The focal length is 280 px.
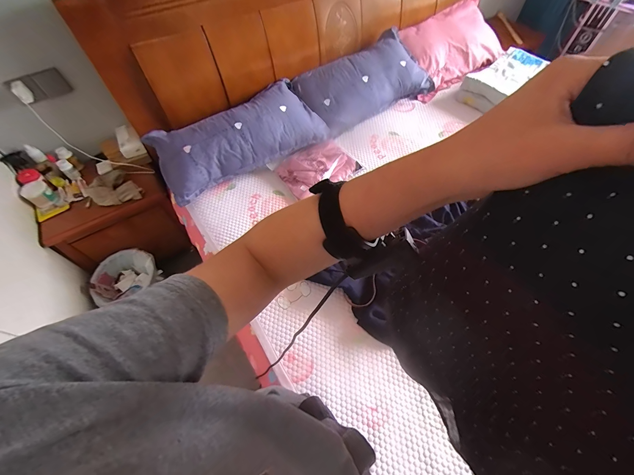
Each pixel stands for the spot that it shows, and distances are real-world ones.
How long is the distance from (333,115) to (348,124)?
3.40 inches

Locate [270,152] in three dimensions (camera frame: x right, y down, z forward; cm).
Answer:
(-19.5, -35.4, 116.3)

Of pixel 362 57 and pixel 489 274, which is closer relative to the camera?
pixel 489 274

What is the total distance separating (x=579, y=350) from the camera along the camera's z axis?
17.3 centimetres

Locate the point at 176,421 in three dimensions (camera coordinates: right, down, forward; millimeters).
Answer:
(-93, 122, 185)

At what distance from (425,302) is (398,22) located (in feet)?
5.703

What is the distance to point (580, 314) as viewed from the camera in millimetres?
157

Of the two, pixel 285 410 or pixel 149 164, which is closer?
pixel 285 410

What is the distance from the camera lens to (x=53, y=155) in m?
1.188

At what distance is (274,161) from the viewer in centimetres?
120.2

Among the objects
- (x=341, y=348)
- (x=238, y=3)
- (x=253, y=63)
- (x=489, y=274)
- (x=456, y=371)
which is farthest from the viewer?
(x=253, y=63)

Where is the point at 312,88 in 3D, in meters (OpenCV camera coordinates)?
(-0.022, -0.683, 1.281)

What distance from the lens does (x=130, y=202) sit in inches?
46.13

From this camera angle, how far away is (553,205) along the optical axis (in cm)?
16.4

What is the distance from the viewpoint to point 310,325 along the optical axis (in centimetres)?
84.5

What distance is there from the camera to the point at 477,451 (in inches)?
11.81

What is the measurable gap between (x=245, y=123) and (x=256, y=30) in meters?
0.404

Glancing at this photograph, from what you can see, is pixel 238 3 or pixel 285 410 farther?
pixel 238 3

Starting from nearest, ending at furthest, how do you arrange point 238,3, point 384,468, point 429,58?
point 384,468, point 238,3, point 429,58

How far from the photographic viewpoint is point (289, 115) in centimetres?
117.1

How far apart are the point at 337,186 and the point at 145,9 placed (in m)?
1.140

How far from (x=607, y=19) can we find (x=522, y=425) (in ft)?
8.773

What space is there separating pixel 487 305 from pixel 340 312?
0.673m
